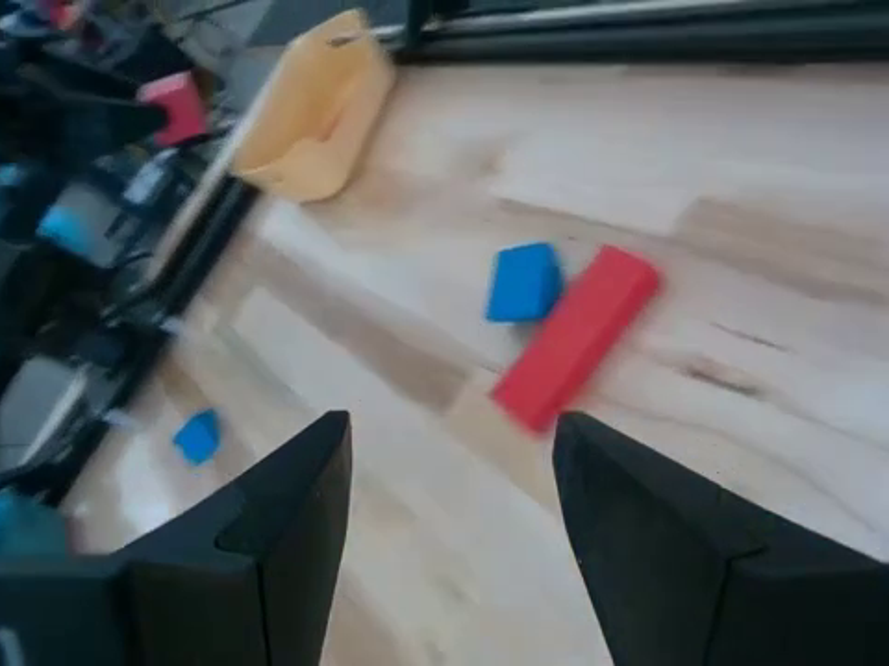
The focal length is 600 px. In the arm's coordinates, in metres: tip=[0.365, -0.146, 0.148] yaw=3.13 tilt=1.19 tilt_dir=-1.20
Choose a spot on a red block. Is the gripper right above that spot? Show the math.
Red block: at (606, 295)
Spot straight below the gripper: (739, 608)
Error right in the image ≈ -0.006 m
Error up in the image ≈ 0.128 m
Image right, in the arm's axes = (cos(yaw), sin(yaw)) = (cos(3.13), sin(3.13)) = (-1.000, 0.012)
Image up, in the arm's axes = (-sin(yaw), cos(yaw)) = (-0.012, -1.000)
Move = error right · image right + error up · image up = -0.006 · (-1.000, 0.012) + 0.128 · (-0.012, -1.000) = (0.004, -0.128) m
Target = tip + move = (0.365, -0.146) + (0.004, -0.128) = (0.369, -0.274) m
Length of the move = √(0.004² + (-0.128)²) = 0.128 m
Lined up (within 0.02 m)? 0.128 ≥ 0.02, so no
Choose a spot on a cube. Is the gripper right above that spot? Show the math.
Cube: at (528, 278)
Spot straight below the gripper: (739, 608)
Error right in the image ≈ -0.038 m
Error up in the image ≈ 0.152 m
Image right, in the arm's axes = (cos(yaw), sin(yaw)) = (cos(3.13), sin(3.13)) = (-1.000, 0.012)
Image up, in the arm's axes = (-sin(yaw), cos(yaw)) = (-0.012, -1.000)
Move = error right · image right + error up · image up = -0.038 · (-1.000, 0.012) + 0.152 · (-0.012, -1.000) = (0.036, -0.152) m
Target = tip + move = (0.365, -0.146) + (0.036, -0.152) = (0.401, -0.298) m
Length of the move = √(0.036² + (-0.152)²) = 0.156 m
Lined up (within 0.02 m)? 0.156 ≥ 0.02, so no
